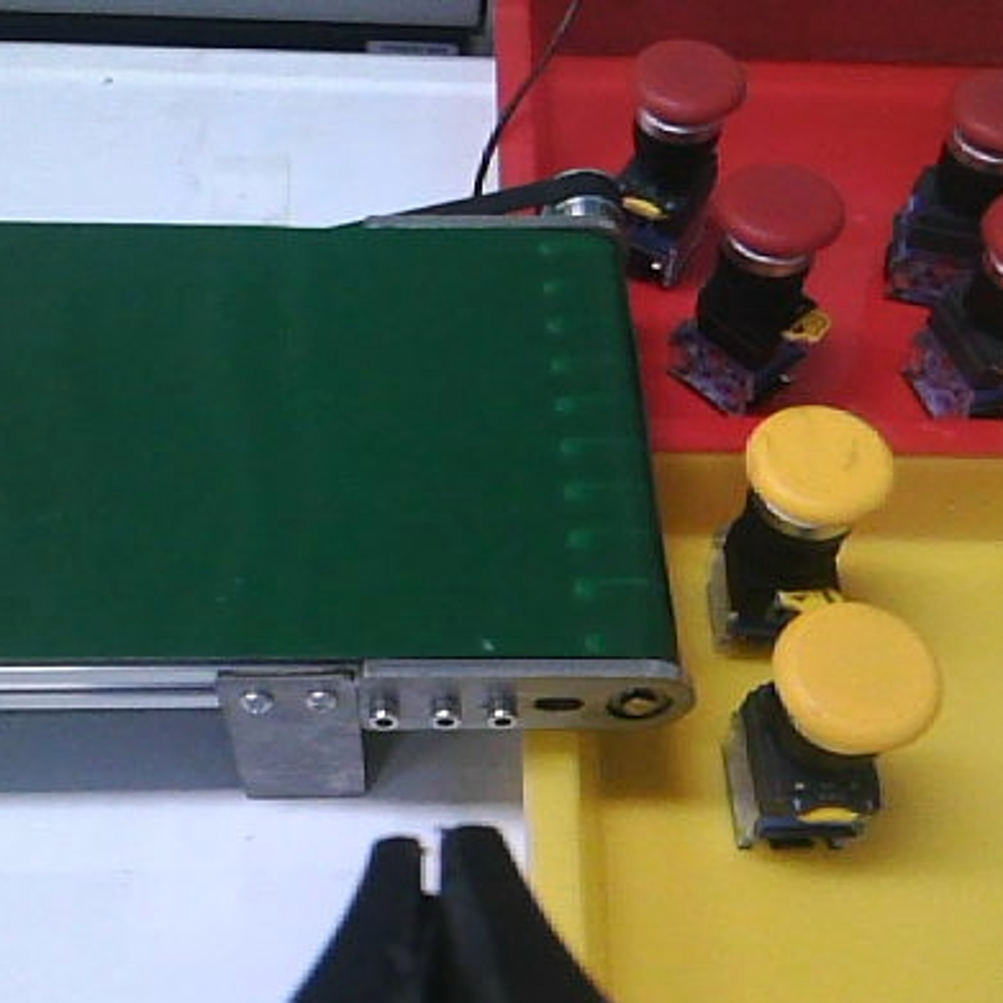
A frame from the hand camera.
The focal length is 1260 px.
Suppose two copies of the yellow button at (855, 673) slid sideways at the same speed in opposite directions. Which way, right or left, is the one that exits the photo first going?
right

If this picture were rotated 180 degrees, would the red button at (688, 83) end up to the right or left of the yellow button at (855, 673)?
right

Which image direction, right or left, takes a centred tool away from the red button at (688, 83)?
left

